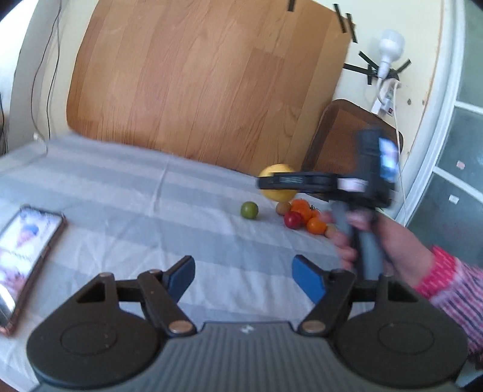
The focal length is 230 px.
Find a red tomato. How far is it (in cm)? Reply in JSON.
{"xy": [292, 219], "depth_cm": 36.7}
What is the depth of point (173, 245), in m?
0.25
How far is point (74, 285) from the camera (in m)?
0.15
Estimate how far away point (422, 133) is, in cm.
62.7
